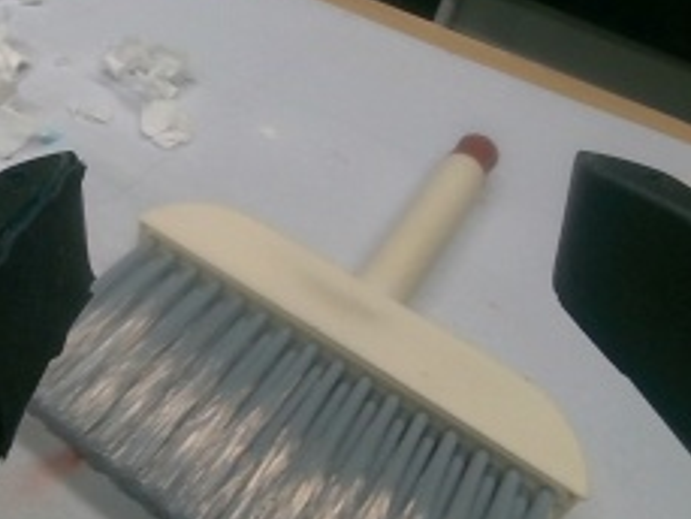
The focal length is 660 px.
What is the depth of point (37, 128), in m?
0.294
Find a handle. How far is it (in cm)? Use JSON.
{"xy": [393, 270], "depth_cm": 25.8}
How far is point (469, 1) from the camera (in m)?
1.642
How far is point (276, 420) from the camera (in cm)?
20.3
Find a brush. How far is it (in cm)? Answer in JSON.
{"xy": [264, 396], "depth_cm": 20.8}
